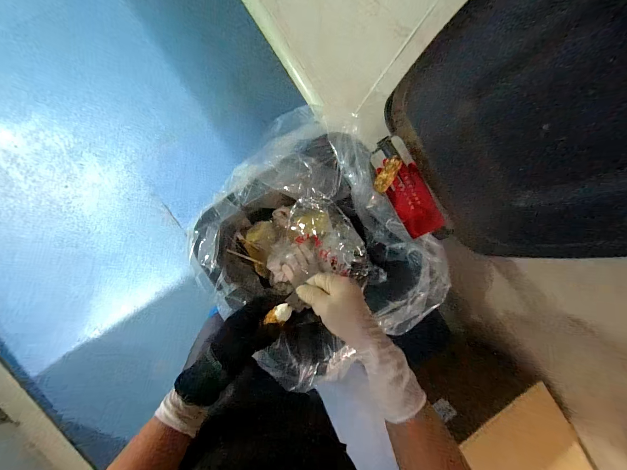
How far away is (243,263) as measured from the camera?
624mm

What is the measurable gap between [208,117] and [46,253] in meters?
0.745

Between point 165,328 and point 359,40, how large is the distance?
1143 mm

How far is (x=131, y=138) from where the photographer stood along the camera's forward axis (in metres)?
0.957

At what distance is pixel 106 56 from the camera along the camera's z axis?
3.044 ft

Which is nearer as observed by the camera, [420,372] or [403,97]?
[403,97]

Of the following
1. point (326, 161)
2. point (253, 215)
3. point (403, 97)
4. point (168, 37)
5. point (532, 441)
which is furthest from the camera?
point (168, 37)

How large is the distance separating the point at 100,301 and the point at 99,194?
0.383m

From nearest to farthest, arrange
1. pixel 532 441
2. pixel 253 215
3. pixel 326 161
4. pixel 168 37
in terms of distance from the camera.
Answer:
pixel 326 161 → pixel 253 215 → pixel 532 441 → pixel 168 37

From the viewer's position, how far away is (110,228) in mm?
966

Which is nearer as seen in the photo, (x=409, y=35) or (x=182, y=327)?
(x=409, y=35)

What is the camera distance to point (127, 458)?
28.2cm

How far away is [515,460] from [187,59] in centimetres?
180.4

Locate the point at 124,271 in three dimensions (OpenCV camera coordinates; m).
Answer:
(-0.681, 0.134, 0.974)

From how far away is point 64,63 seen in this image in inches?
35.92

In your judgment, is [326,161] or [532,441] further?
[532,441]

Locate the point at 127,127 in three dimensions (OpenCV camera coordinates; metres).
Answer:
(-0.660, -0.381, 0.958)

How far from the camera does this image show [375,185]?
0.547 m

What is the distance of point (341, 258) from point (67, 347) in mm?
1025

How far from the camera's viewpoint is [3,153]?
908 millimetres

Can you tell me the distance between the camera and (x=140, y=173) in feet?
3.153

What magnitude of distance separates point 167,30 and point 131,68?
18.8 cm

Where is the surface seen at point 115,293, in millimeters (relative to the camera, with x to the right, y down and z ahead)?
(-718, 214, 979)
